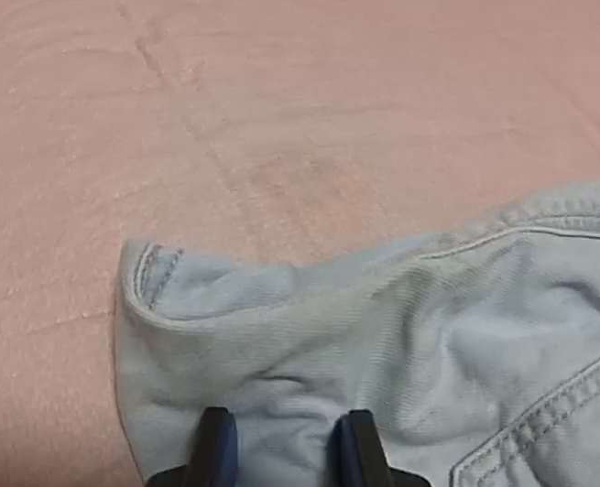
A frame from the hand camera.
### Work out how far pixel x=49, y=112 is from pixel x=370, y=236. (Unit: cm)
roughly 11.2 cm

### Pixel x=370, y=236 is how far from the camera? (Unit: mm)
roughly 162 mm

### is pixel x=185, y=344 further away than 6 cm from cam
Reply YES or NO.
YES

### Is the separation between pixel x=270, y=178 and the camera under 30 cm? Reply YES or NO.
YES

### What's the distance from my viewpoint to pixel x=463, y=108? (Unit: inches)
roughly 8.8 in

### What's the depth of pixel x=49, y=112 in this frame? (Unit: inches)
roughly 6.7 in

